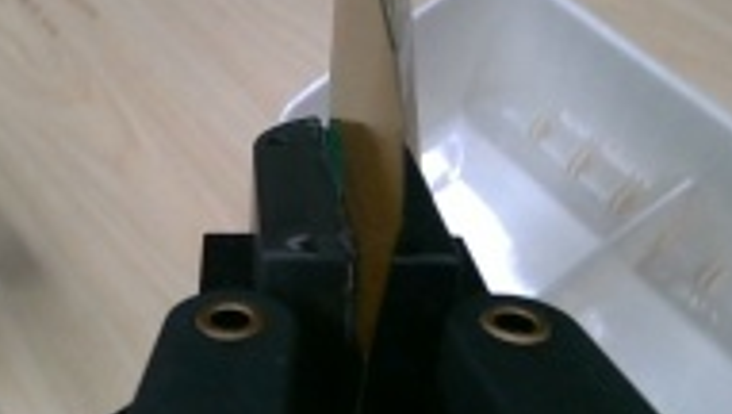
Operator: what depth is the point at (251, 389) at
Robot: about 63 mm
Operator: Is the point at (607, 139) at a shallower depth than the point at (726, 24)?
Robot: yes
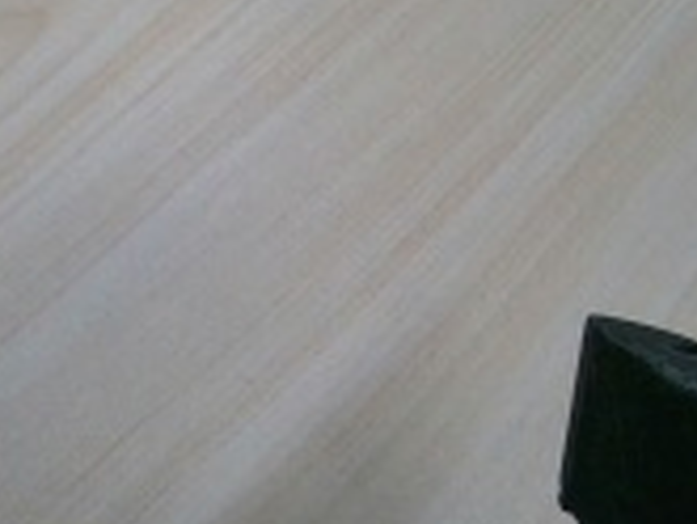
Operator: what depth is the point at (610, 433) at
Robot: about 98 mm
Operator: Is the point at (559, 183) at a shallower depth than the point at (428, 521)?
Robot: no
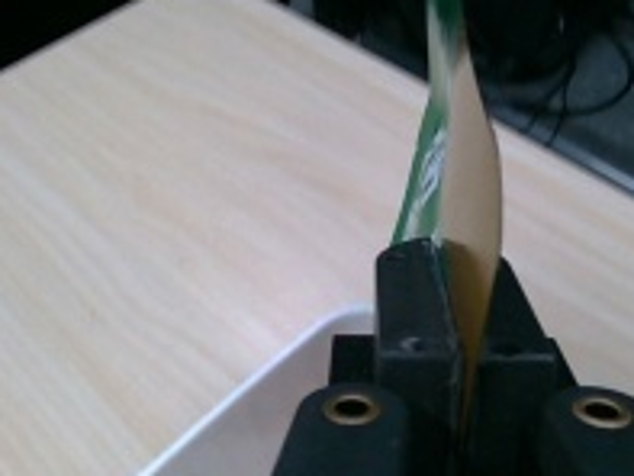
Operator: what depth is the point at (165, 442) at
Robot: about 325 mm
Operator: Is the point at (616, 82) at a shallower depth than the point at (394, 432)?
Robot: no
